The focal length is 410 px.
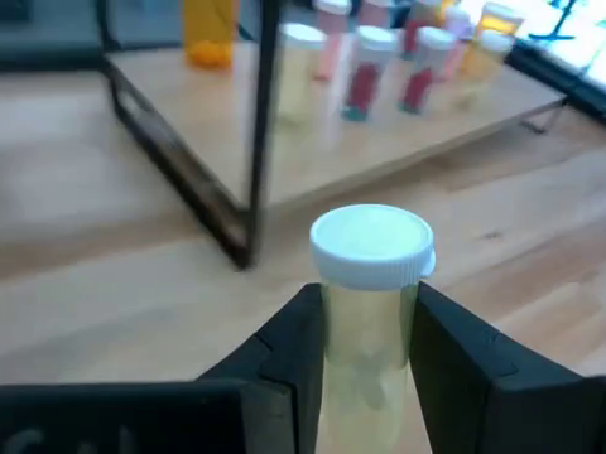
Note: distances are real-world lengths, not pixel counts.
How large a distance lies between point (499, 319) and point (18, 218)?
12.01 inches

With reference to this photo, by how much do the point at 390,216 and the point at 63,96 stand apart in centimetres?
35.6

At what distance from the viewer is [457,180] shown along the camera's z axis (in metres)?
0.369

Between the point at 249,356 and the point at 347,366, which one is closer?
the point at 249,356

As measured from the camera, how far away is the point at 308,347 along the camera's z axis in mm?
72

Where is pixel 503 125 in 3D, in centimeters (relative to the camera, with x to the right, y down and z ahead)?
(19.0, -9.6, 37.8)

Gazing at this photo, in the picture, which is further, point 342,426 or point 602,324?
point 602,324

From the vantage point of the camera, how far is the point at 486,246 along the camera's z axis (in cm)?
30.9

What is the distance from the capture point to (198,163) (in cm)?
24.7

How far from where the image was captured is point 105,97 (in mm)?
360

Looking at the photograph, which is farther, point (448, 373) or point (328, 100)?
point (328, 100)

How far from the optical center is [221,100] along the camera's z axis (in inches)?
11.89

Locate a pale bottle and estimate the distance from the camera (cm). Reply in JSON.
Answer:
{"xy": [369, 303], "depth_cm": 8.4}

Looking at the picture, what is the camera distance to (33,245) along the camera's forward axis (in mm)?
239

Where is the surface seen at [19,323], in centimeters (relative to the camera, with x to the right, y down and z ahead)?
(-13.8, 4.7, 20.4)

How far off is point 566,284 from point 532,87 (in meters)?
0.260

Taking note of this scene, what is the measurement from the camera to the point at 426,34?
305 mm
